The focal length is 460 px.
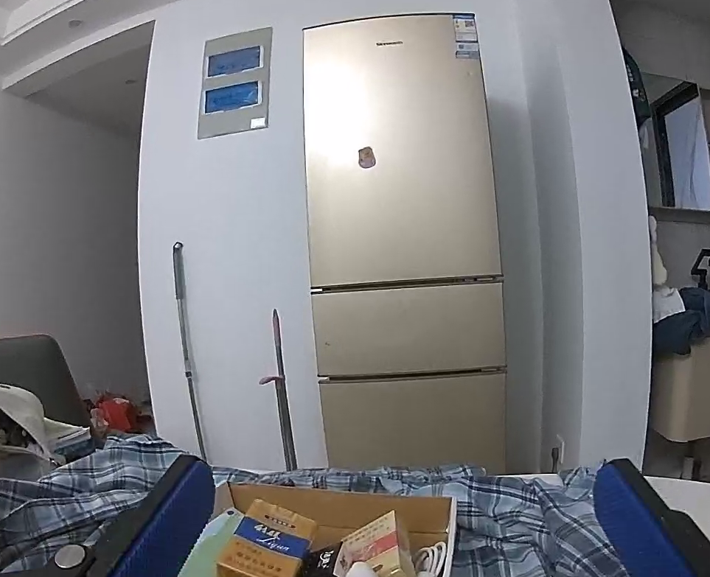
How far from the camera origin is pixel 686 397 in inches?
44.42

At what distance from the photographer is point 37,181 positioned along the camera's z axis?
8.268ft

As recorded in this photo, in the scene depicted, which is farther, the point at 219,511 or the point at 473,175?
the point at 473,175

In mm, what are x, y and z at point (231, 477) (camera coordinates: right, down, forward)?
(-158, 230, 512)

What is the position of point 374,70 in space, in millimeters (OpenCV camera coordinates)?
(45, -634, 1206)

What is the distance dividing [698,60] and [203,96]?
2287mm

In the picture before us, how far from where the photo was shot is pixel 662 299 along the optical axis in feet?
3.87

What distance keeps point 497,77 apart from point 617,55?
0.56m

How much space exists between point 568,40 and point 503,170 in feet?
1.94

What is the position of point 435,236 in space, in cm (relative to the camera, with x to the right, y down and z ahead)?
(21.2, -13.9, 118.9)

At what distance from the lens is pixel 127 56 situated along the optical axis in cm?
221.6

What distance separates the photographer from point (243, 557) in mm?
261

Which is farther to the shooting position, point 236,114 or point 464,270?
point 236,114

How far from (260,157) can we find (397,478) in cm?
157.7

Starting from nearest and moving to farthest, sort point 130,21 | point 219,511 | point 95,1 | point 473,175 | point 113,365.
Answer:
1. point 219,511
2. point 473,175
3. point 95,1
4. point 130,21
5. point 113,365

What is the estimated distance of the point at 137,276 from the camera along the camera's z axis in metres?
3.54

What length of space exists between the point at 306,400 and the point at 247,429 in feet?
0.99

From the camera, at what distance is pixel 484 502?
400 mm

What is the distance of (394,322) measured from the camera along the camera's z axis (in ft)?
3.97

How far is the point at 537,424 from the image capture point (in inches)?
64.96

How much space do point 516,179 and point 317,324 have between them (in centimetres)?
98.1

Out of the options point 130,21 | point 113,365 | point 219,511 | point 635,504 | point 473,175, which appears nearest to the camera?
point 635,504

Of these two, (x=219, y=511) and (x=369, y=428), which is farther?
(x=369, y=428)
